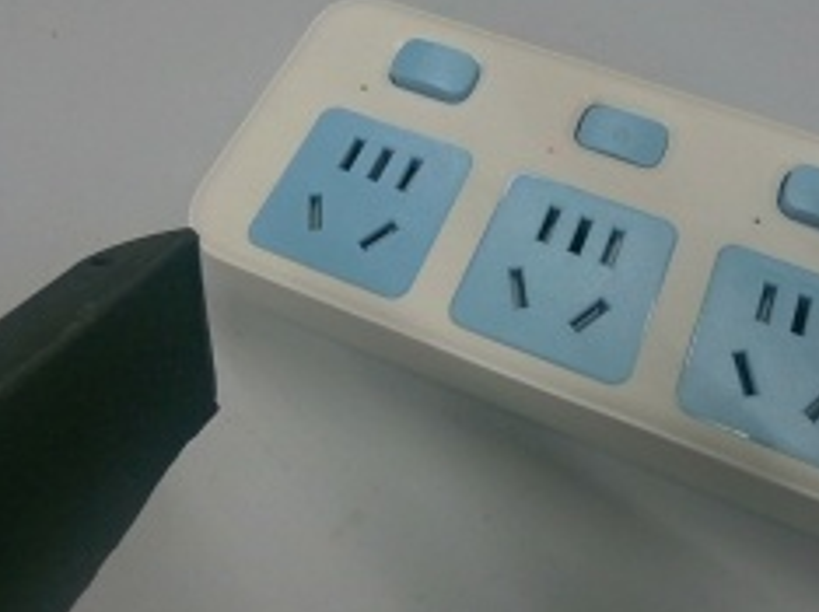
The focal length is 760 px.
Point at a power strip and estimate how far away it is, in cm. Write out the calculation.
Pixel: (628, 257)
Opposite edges: (612, 447), (725, 109)
Apparent size = √((725 − 612)² + (447 − 109)²) = 356 px
True size ≈ 7.2 cm
Depth = focal length × true size ÷ apparent size = 760 × 7.2 ÷ 356 = 15.4 cm
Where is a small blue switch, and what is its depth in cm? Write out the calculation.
Pixel: (435, 71)
Opposite edges: (395, 56), (474, 84)
Apparent size = √((474 − 395)² + (84 − 56)²) = 84 px
True size ≈ 1.8 cm
Depth = focal length × true size ÷ apparent size = 760 × 1.8 ÷ 84 = 16.3 cm
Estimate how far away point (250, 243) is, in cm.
14.4
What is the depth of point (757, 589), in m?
0.141
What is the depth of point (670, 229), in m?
0.145
